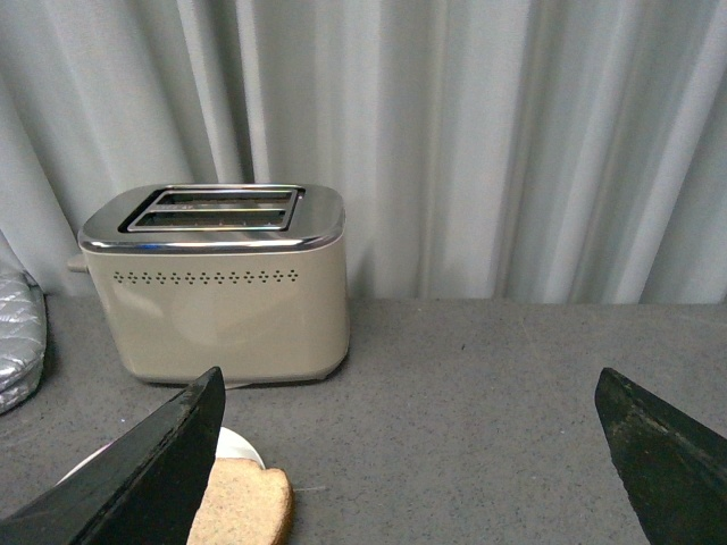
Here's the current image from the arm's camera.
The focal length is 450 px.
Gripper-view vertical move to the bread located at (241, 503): down
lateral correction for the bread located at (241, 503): left
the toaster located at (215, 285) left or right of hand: left
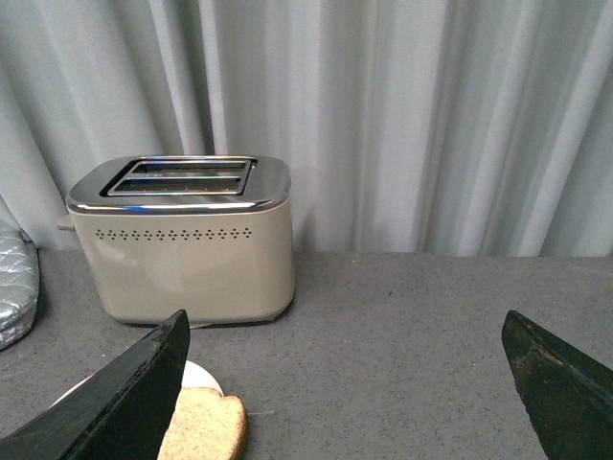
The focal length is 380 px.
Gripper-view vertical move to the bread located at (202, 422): down
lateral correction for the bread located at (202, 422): left
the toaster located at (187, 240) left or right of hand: left
